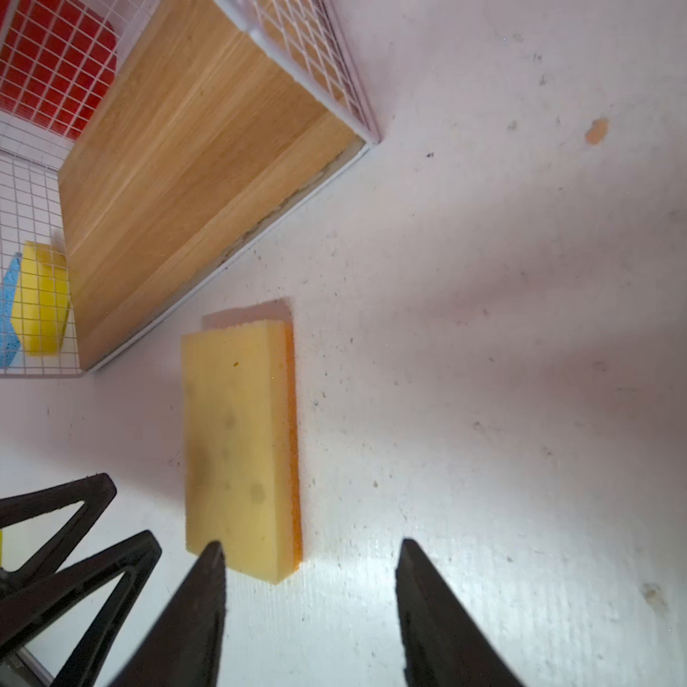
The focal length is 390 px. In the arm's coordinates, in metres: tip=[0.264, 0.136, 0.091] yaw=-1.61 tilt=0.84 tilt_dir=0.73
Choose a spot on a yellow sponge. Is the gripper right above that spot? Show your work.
Yellow sponge: at (42, 335)
Where the gripper would land: (421, 488)
Gap right in the image ≈ -0.362 m
Gap up in the image ≈ 0.085 m
Image right, in the arm's axes = (cos(yaw), sin(yaw)) = (cos(-1.61), sin(-1.61)) = (-0.039, -0.999)
Image up, in the arm's axes = (-sin(yaw), cos(yaw)) = (0.999, -0.039)
Move = gap right × image right + gap up × image up = -0.362 × (-0.039, -0.999) + 0.085 × (0.999, -0.039) = (0.099, 0.358) m
Goal = tip + move = (0.264, 0.136) + (0.099, 0.358) = (0.363, 0.494) m
Length of the move = √(0.099² + 0.358²) = 0.371 m
Lined up (within 0.02 m)? 0.371 ≥ 0.02, so no
